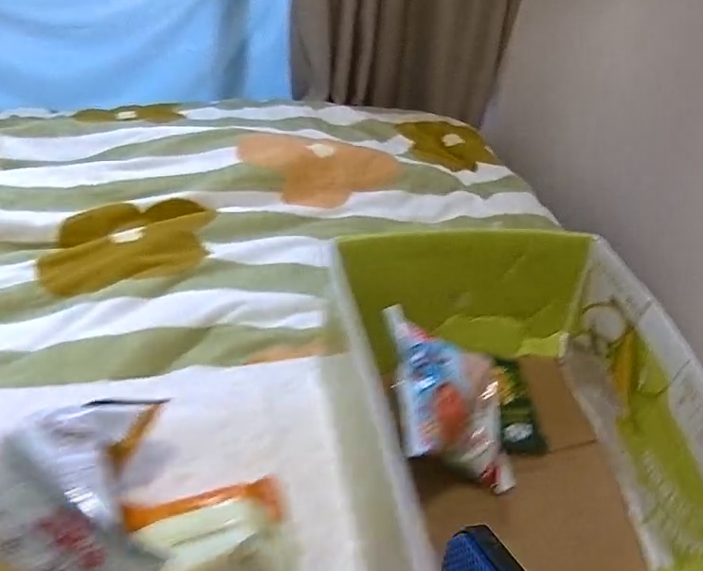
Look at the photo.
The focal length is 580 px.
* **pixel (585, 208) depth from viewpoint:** 1.305 meters
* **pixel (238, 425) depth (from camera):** 0.446 meters
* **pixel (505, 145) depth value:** 1.565 meters
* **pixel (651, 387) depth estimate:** 0.432 meters
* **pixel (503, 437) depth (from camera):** 0.454 meters
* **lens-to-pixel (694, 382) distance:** 0.387 meters
